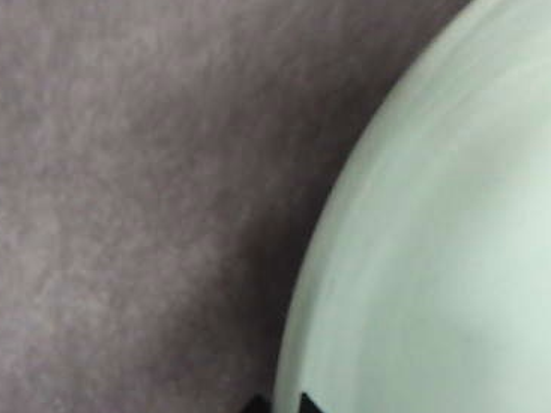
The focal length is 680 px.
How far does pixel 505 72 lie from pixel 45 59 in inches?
3.70

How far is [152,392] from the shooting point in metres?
0.146

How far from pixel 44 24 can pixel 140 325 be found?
0.213 feet

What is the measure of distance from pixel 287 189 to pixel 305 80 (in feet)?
0.081

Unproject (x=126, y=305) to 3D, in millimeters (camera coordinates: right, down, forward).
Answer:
(-32, 21, 145)

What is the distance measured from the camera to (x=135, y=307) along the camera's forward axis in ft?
0.476

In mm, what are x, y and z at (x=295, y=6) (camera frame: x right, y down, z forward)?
(4, -44, 154)

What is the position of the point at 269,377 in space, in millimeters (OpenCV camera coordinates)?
(-1, 39, 153)

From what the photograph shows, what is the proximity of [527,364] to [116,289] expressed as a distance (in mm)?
97

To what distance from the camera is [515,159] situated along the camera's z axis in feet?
0.497

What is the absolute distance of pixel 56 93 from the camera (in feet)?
0.465

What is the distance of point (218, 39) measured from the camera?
15.0cm

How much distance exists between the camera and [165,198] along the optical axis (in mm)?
147

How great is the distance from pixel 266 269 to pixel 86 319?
40 millimetres

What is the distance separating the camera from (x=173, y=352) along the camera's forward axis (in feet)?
0.483

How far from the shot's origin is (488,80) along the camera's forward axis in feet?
0.463

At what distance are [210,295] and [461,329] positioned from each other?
0.057 meters

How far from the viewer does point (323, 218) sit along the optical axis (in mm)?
120
